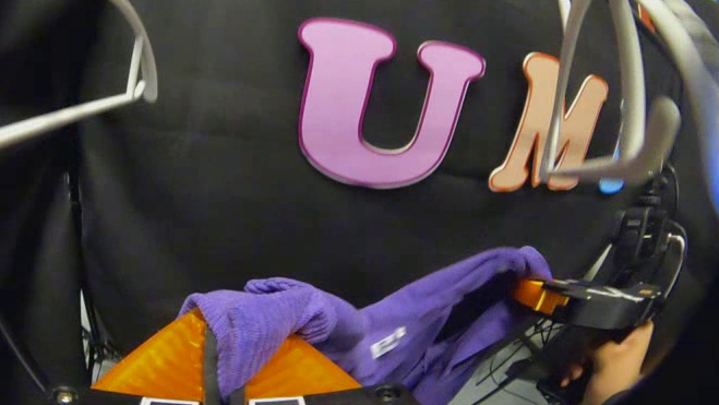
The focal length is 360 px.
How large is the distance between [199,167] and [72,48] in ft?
0.911

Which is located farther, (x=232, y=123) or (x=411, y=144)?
(x=411, y=144)

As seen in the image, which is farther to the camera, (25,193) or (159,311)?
(159,311)

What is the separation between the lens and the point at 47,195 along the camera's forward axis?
14.48 inches

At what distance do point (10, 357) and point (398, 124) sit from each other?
74.8 centimetres

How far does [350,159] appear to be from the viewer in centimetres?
54.2

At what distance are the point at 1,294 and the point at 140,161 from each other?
325 mm

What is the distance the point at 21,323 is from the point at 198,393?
556 millimetres

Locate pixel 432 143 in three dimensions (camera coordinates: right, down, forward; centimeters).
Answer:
(12.5, -10.3, 56.9)

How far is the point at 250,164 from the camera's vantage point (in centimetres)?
49.9

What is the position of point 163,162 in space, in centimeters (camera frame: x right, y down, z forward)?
(-28.9, -6.4, 45.5)

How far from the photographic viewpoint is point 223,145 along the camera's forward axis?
0.474m

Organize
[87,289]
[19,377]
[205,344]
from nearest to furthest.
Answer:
[205,344] → [19,377] → [87,289]

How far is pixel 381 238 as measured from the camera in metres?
0.629

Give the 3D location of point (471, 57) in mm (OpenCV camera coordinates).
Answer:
(203, -246, 511)

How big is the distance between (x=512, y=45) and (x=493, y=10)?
7.3 cm

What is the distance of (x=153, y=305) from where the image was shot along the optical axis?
0.575 m

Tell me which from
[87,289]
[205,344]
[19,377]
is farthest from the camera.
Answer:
[87,289]

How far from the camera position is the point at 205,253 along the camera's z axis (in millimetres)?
547

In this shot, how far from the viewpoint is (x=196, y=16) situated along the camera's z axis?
37.7 cm

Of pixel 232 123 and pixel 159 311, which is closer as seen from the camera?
pixel 232 123

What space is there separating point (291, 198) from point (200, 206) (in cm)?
14.6

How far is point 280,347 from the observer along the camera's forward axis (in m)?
0.114
